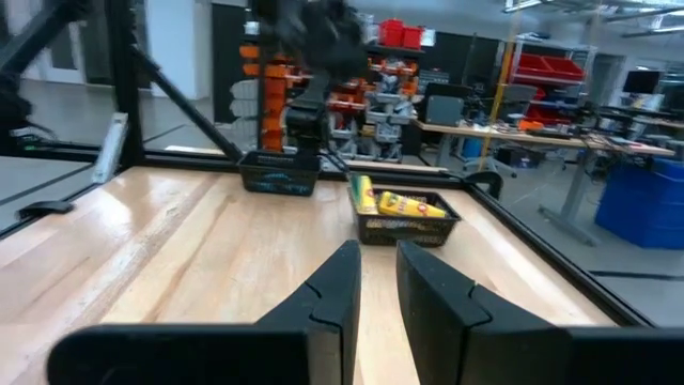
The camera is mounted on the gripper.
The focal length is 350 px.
Comparing how far the spot at pixel (x=95, y=61) and the spot at pixel (x=385, y=152) are from the camera, the farther is the spot at pixel (x=95, y=61).
Weighing the spot at pixel (x=586, y=57) against the spot at pixel (x=638, y=179) for camera distance, the nearer is the spot at pixel (x=638, y=179).
The camera is separated from the spot at pixel (x=456, y=35) by 14.5 feet.
The estimated depth of the spot at pixel (x=455, y=50) from the camera is 14.7 feet.
The spot at pixel (x=597, y=208) appears at a camera distance of 9.9 feet.
